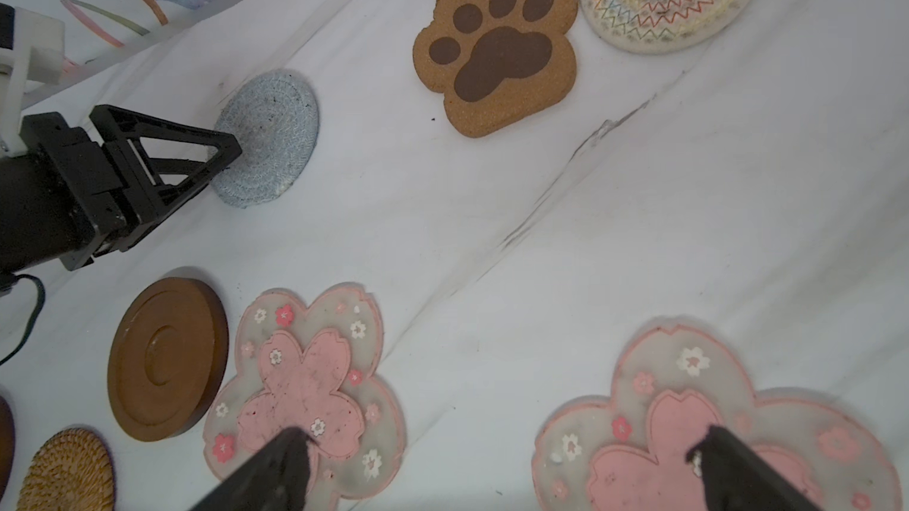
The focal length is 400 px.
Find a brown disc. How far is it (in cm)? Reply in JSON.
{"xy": [171, 337], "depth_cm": 30.2}
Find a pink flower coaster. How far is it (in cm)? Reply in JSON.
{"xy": [306, 355], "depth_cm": 26.8}
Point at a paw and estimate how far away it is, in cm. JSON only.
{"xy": [492, 53], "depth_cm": 26.6}
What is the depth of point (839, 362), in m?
0.182
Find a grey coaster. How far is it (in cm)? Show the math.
Location: (271, 114)
Edges: (219, 196), (307, 83)
Size in pixels = sqrt((307 - 219)**2 + (196 - 83)**2) = 143 px
Real size ~ 11.3 cm
Depth = focal length * real size / size in pixels = 400 * 11.3 / 143 = 31.6 cm
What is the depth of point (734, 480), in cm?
8.2
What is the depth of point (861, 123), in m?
0.198
